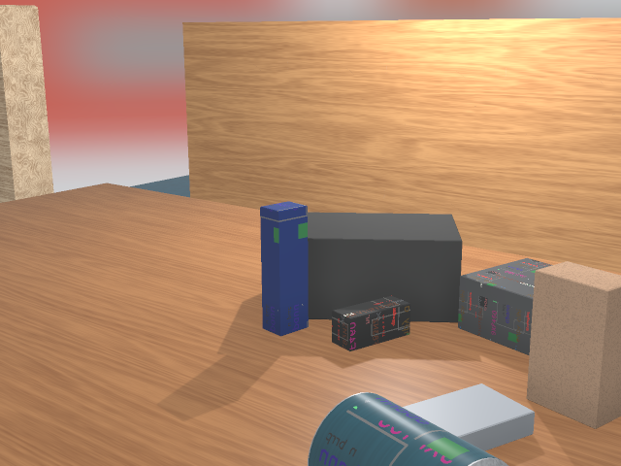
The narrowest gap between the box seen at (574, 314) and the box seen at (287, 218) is 0.25 m.
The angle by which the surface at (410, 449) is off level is 23 degrees.
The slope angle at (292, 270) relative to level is 90 degrees.
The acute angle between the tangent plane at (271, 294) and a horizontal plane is 90 degrees.
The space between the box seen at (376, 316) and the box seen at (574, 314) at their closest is 0.16 m.
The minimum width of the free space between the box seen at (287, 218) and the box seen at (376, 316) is 0.05 m.
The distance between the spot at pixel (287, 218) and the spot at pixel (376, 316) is 0.13 m.
